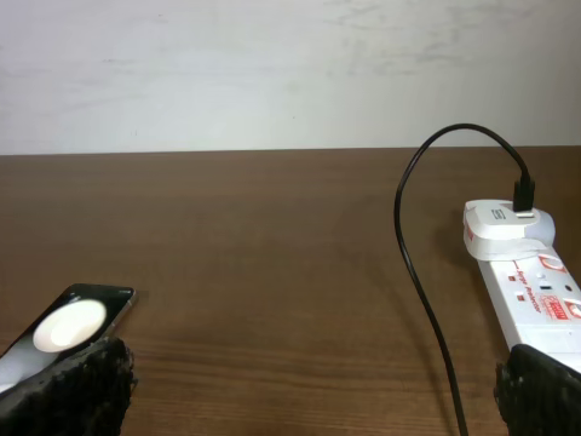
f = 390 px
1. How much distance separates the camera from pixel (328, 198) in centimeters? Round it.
50 cm.
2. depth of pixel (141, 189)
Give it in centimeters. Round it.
57 cm.
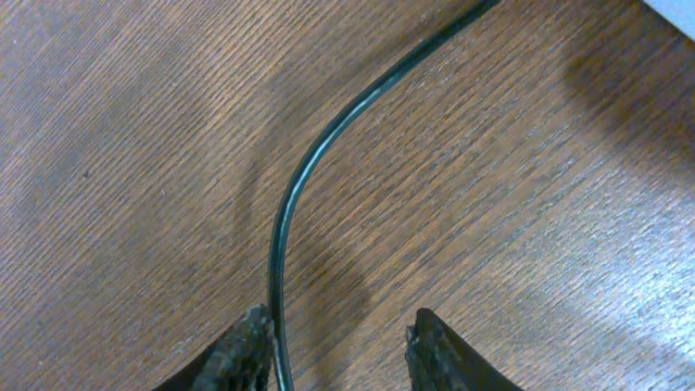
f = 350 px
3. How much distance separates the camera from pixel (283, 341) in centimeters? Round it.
13 cm.
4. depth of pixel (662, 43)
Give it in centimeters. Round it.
12 cm.
